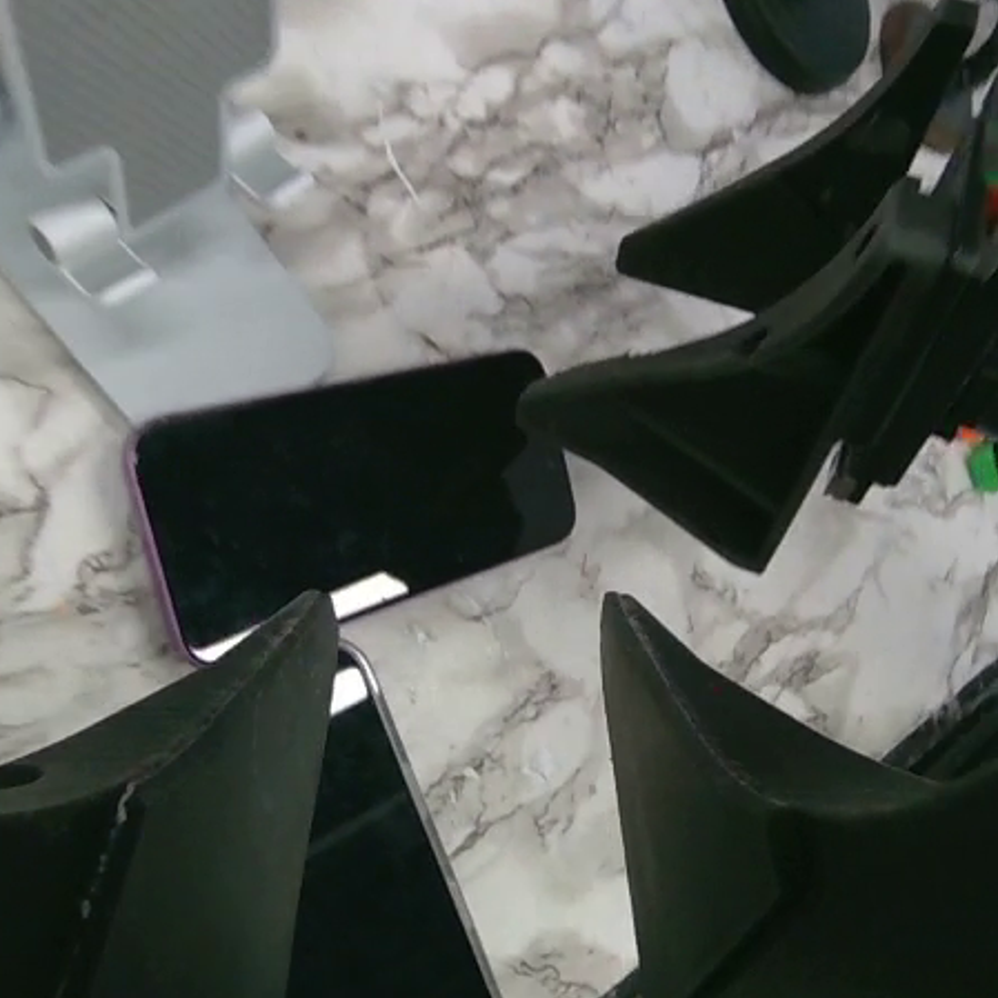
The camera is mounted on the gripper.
Which horizontal direction in the frame leads the round stand @ (799, 12) to the phone stand @ (92, 158)?
=> left
With respect to the camera, is the phone stand @ (92, 158) moved farther or closer when it's brought to the round stand @ (799, 12)?
=> farther
